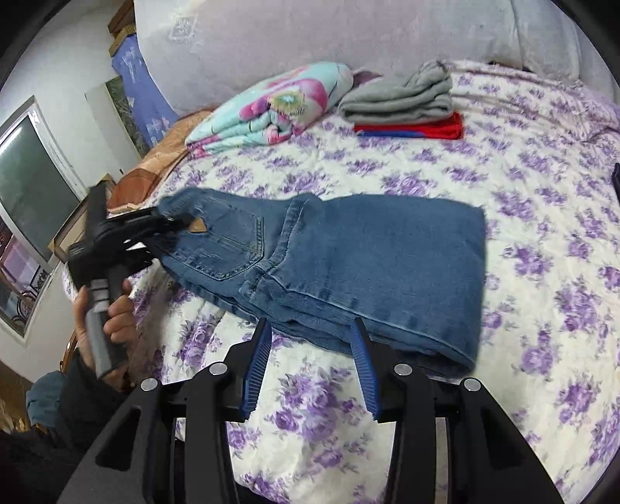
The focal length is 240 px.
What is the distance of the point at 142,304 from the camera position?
283 mm

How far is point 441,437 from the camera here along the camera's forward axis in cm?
11.3

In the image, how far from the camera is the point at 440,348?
0.424 ft

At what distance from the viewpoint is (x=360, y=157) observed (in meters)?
0.368

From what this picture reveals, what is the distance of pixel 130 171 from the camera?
0.624 metres

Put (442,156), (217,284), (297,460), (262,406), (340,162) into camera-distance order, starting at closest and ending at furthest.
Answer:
(297,460), (262,406), (217,284), (442,156), (340,162)

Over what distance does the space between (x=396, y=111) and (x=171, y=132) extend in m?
0.860

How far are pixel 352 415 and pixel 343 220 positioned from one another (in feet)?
0.563

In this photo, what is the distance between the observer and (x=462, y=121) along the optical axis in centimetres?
37.3

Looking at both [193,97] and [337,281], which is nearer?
[337,281]

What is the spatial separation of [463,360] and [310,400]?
0.381ft

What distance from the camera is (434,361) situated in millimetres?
148

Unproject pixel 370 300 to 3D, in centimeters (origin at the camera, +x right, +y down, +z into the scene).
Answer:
(4.2, 2.5, 16.6)

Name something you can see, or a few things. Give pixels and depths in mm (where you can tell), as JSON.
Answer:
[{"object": "padded headboard", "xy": [348, 34]}, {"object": "folded turquoise floral blanket", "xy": [271, 105], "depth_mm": 436}, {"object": "floral bedspread", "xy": [524, 202]}, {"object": "window", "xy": [31, 171]}]

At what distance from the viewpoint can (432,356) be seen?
149 millimetres

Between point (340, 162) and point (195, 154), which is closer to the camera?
point (340, 162)

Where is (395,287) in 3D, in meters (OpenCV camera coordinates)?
(0.060, 0.017, 0.164)

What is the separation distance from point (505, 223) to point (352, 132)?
354mm
